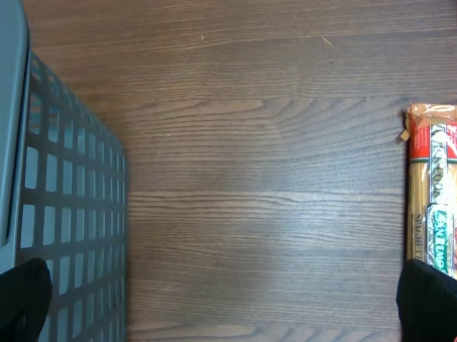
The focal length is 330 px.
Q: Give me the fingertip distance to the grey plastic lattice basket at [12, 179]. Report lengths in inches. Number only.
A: 4.9
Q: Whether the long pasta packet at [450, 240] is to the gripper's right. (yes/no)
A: Yes
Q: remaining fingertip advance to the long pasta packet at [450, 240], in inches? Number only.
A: 8.3
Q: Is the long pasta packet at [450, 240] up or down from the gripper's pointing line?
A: down
